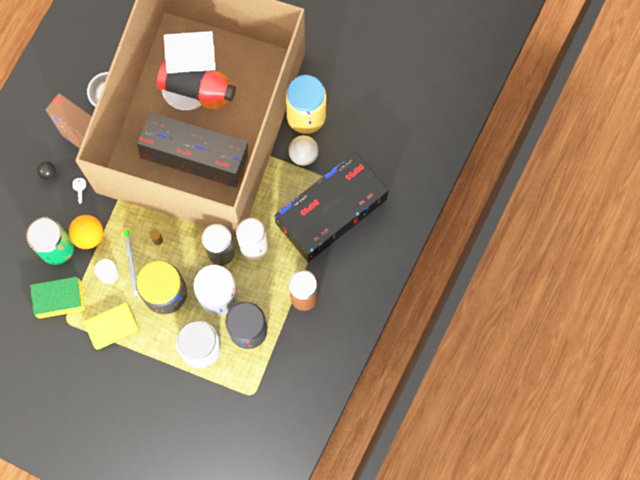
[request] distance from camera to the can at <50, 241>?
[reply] 2.33 m
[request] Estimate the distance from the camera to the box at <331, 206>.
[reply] 2.39 m
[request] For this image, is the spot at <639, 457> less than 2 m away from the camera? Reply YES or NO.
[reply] NO
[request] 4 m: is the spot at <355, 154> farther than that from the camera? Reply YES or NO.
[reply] NO
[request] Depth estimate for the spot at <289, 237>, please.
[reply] 2.42 m
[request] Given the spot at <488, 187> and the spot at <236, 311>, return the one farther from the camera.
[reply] the spot at <488, 187>
